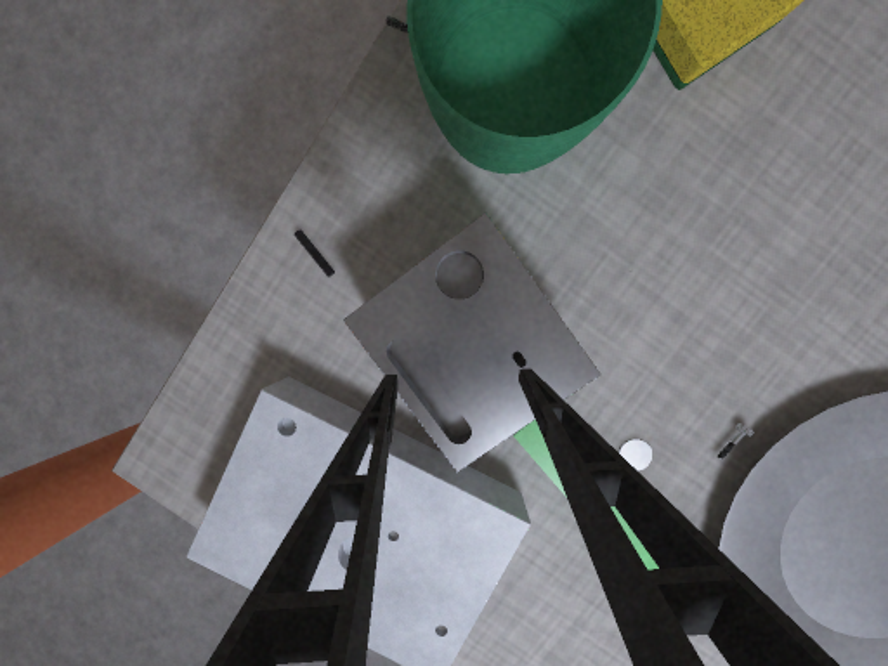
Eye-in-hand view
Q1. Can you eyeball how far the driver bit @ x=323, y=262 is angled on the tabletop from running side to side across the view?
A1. ~51 deg.

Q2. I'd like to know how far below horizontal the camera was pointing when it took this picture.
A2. ~84 deg.

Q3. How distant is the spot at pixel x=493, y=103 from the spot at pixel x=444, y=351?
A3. ~16.0 centimetres.

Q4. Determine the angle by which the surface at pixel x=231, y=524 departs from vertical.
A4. ~90 deg.

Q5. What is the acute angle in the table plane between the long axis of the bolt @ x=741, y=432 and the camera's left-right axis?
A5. ~53 deg.

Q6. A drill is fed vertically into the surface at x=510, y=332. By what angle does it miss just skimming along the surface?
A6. ~90 deg.

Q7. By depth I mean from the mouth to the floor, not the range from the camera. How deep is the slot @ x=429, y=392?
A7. ~1.1 centimetres.

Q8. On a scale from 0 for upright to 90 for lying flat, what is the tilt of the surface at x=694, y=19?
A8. ~90 deg.

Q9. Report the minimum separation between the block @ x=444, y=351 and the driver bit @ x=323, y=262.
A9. ~3.6 centimetres.

